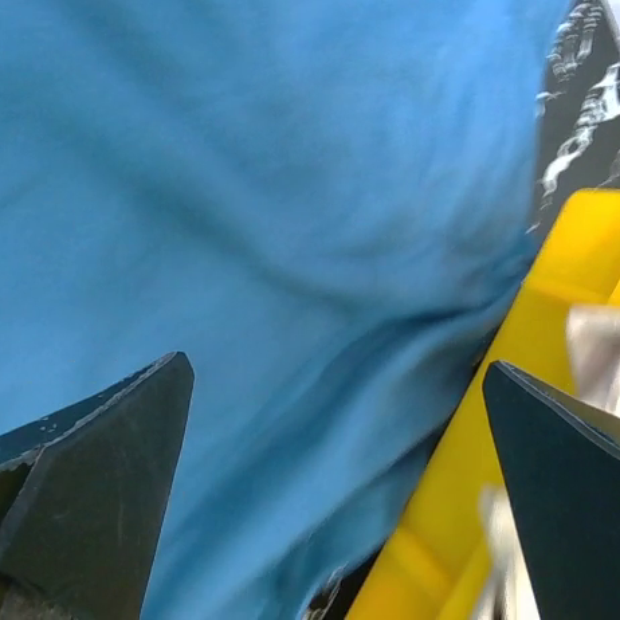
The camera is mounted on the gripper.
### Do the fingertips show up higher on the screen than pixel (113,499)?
Yes.

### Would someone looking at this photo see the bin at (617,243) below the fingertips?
No.

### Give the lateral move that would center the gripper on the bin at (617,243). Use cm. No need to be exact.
Roughly 11cm to the right for the bin at (617,243).

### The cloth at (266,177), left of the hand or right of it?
The cloth at (266,177)? left.

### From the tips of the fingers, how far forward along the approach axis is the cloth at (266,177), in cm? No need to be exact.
Around 8cm forward.

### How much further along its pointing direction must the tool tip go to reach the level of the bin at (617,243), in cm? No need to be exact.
I'd say 6cm.

